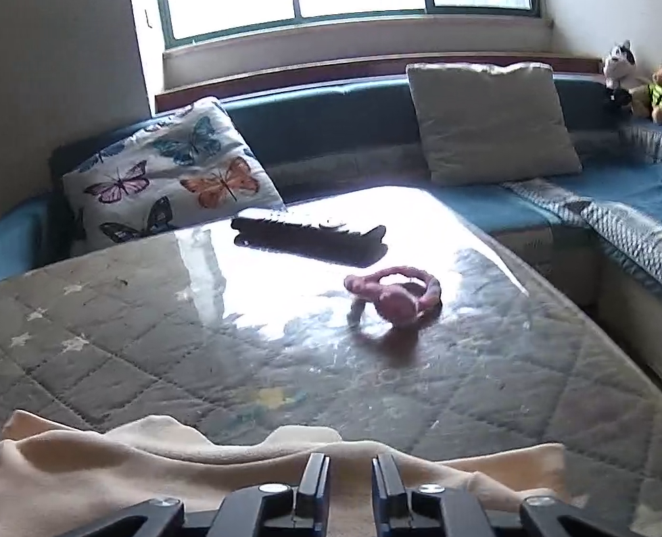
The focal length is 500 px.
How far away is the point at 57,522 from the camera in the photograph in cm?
16.1

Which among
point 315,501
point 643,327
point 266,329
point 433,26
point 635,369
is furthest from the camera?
point 433,26

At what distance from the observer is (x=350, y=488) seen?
15.8 cm

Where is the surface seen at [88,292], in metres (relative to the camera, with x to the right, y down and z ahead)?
(-0.227, 0.016, 0.433)

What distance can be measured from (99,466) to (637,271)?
51.02 inches

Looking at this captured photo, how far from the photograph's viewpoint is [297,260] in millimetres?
419

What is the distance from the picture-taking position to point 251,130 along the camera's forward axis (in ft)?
5.68

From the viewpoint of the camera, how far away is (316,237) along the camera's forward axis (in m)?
0.44

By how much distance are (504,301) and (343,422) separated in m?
0.14

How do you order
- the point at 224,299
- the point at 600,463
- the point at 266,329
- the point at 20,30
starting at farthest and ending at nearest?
the point at 20,30 → the point at 224,299 → the point at 266,329 → the point at 600,463

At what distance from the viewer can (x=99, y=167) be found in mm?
1496

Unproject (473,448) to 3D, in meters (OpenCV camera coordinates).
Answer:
(0.063, 0.078, 0.204)

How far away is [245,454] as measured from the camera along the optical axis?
0.18 m

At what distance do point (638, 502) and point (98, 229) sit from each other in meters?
1.50

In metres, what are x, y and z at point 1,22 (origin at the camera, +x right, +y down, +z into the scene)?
(-1.303, -1.045, 1.515)

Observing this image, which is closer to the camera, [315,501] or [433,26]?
[315,501]

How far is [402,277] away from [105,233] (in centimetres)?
127.0

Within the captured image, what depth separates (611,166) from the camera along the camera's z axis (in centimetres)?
172.1

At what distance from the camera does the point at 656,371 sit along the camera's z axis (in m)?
1.11

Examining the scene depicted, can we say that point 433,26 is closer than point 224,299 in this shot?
No

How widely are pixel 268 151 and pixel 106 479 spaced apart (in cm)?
166.0

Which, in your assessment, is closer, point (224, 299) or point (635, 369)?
point (635, 369)

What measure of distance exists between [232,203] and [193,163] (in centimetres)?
19.7
